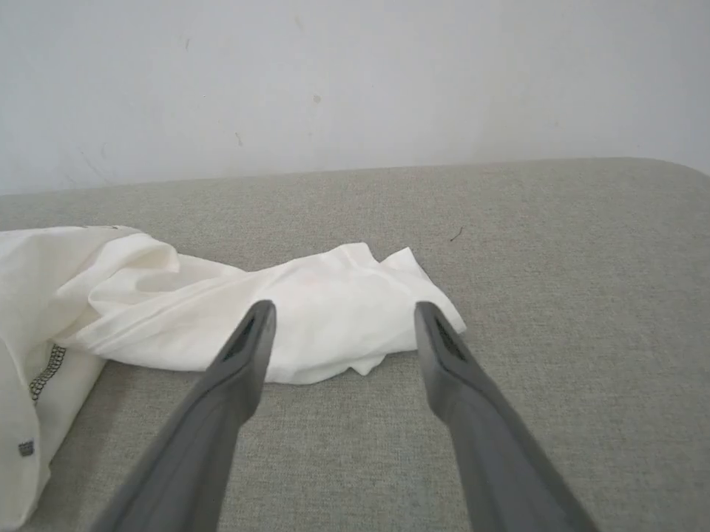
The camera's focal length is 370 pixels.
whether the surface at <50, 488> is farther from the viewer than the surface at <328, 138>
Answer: No
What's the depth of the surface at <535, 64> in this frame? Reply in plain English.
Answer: 17 in, roughly.
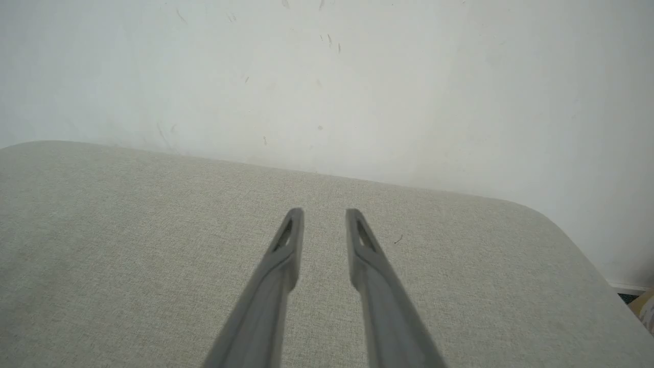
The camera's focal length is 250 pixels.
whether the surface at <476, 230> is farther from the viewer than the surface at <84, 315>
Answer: Yes
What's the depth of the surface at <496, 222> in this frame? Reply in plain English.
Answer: 15 in, roughly.
